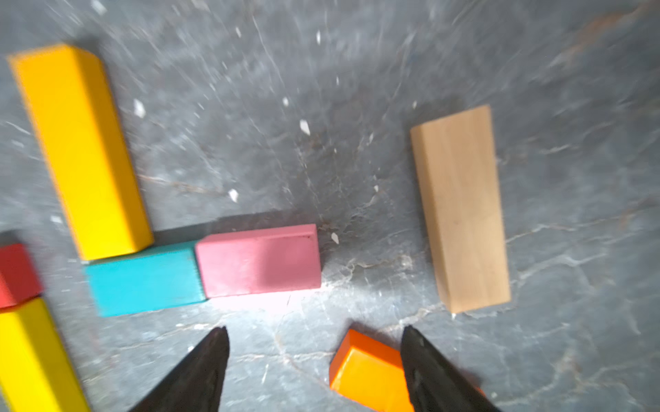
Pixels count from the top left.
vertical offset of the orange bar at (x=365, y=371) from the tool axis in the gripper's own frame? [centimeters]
4.5 cm down
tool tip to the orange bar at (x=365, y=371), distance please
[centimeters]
5.3 cm
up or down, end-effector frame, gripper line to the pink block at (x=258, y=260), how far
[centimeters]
1.4 cm up
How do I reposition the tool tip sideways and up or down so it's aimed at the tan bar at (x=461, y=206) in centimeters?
6.5 cm right, then 3.9 cm up
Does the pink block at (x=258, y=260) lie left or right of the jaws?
Left
